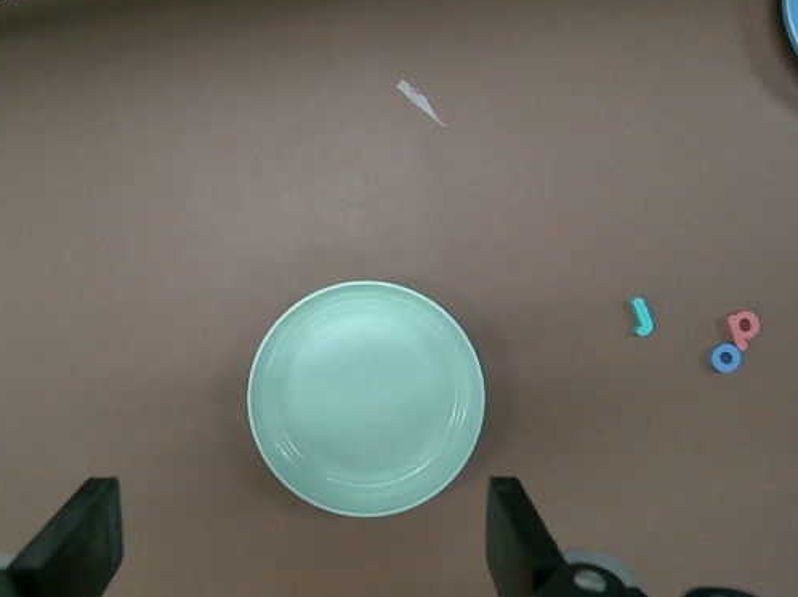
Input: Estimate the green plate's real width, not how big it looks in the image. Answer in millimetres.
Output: ~197 mm
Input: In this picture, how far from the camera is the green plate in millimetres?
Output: ~540 mm
